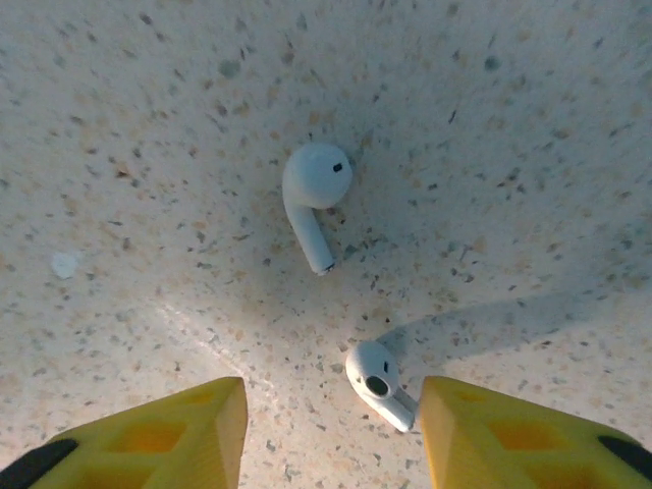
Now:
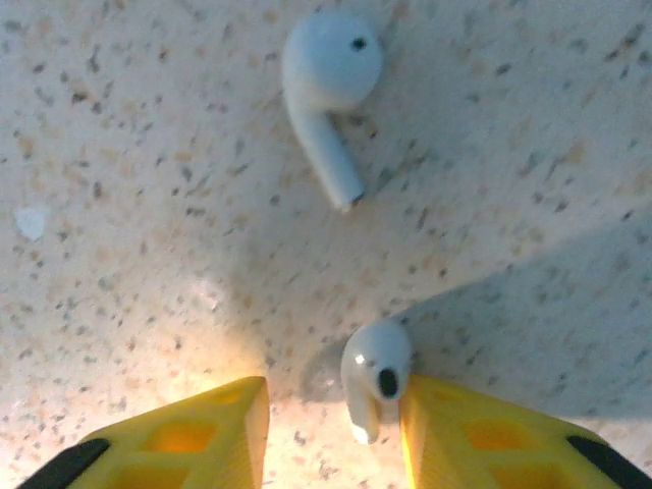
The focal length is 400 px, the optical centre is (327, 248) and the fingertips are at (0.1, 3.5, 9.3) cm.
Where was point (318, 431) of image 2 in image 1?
[285, 440]
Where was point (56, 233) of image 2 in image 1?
[85, 274]
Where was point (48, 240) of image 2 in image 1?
[77, 279]
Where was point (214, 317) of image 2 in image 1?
[210, 346]
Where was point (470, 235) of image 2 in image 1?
[407, 295]
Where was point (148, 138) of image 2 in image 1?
[173, 208]
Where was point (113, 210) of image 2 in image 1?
[137, 260]
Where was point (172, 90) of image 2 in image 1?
[197, 177]
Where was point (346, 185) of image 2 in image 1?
[321, 258]
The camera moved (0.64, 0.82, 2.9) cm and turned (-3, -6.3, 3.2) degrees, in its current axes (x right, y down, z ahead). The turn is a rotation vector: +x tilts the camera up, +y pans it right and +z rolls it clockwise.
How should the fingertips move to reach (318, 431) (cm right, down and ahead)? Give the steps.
Match in image 1: (285, 440)
Lens distortion: small
With the camera's turn undone = (285, 440) rotated by (3, 6.3, -3.2) degrees = (339, 415)
Disparity in x = 339 - 318 = 21 px
Pixels from centre = 339 - 327 = 12 px
Depth = (focal length × move right - pixels from centre × move ahead) / disparity = (400 × 0.64 - 12 × 2.9) / 21 = (256 - 34.8) / 21 = 221.2 / 21 = 10.5 cm
Right of the camera = (x - centre x) × depth / focal length = (318 - 327) × 10.5 / 400 = -0.2 cm
Down from the camera = (y - centre y) × depth / focal length = (431 - 248) × 10.5 / 400 = 4.8 cm
From the fingertips = (right, down, depth) - fingertips = (-0.2, 4.8, 10.5) - (0.1, 3.5, 9.3) = (-0.3, 1.3, 1.2) cm
Between the fingers? maybe
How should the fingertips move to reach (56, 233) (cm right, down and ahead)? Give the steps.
Match in image 1: (85, 274)
Lens distortion: small
With the camera's turn undone = (85, 274) rotated by (3, 6.3, -3.2) degrees = (143, 264)
Disparity in x = 143 - 56 = 87 px
Pixels from centre = 143 - 327 = -184 px
Depth = (focal length × move right - pixels from centre × move ahead) / disparity = (400 × 0.64 - (-184) × 2.9) / 87 = (256 - (-533.6)) / 87 = 789.6 / 87 = 9.1 cm
Right of the camera = (x - centre x) × depth / focal length = (56 - 327) × 9.1 / 400 = -6.2 cm
Down from the camera = (y - centre y) × depth / focal length = (233 - 248) × 9.1 / 400 = -0.3 cm
From the fingertips = (right, down, depth) - fingertips = (-6.2, -0.3, 9.1) - (0.1, 3.5, 9.3) = (-6.3, -3.8, -0.2) cm
Between the fingers? no
